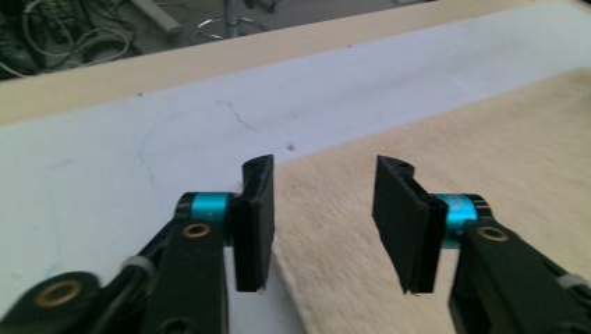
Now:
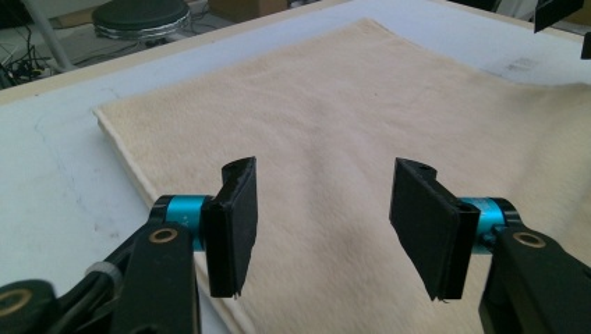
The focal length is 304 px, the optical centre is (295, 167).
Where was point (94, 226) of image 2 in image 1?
out of view
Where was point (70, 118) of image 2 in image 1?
[182, 147]
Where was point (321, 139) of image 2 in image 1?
hidden
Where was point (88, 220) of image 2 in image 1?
out of view
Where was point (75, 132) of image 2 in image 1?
[190, 175]
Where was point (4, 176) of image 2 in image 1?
[108, 237]
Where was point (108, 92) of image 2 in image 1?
[225, 108]
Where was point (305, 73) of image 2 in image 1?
[475, 128]
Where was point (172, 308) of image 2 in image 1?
on the gripper
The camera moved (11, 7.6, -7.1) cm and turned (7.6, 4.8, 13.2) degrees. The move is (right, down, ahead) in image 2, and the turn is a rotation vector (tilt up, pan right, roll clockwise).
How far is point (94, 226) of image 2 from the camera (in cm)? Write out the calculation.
Match in image 1: out of view, so can't triangulate
Estimated depth ≈ 19.0 cm
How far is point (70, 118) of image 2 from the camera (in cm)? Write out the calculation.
Match in image 1: (182, 147)
Lens distortion: small
Corrected for the turn = (182, 147) rotated by (-7.6, -4.8, -13.2) degrees = (154, 218)
Parallax in y = 218 − 118 = 100 px
Pixels from centre = 218 − 167 = 51 px
Depth = (focal length × move down − pixels from centre × move ahead) / parallax = (304 × 7.6 − 51 × (-7.1)) / 100 = (2310.4 − (-362.1)) / 100 = 2672.5 / 100 = 26.7 cm
